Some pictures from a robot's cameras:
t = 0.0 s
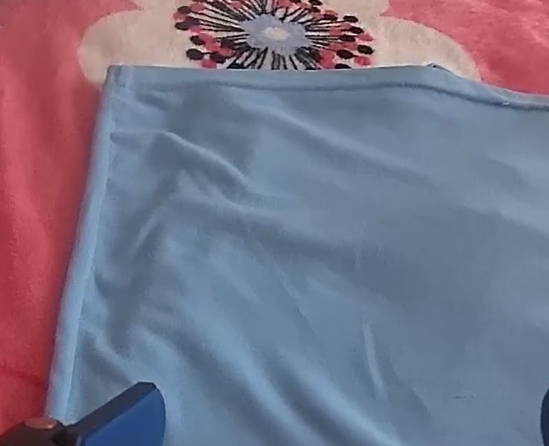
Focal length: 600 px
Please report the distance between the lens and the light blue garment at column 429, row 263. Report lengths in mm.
245
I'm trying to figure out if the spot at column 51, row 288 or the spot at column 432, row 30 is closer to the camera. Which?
spot at column 51, row 288
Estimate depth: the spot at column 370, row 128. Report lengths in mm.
299
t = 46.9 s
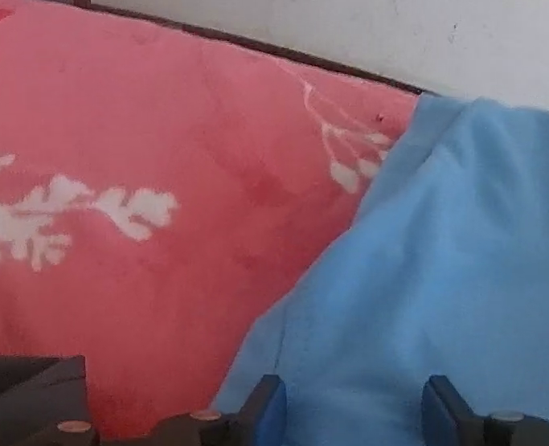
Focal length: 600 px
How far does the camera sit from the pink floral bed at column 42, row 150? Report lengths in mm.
272
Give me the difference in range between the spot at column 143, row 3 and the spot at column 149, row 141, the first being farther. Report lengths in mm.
1100
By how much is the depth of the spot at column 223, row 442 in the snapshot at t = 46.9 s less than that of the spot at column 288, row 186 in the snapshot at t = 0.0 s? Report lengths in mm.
166
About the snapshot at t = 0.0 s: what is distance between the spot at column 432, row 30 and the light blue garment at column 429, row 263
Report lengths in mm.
215
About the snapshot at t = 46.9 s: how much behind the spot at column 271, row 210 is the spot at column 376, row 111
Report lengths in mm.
60
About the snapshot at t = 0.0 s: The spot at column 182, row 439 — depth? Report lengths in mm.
186
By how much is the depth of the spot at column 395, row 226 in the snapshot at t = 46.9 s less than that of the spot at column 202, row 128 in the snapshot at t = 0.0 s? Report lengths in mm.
98
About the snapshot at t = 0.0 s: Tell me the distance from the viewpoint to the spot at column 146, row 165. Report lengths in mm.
266
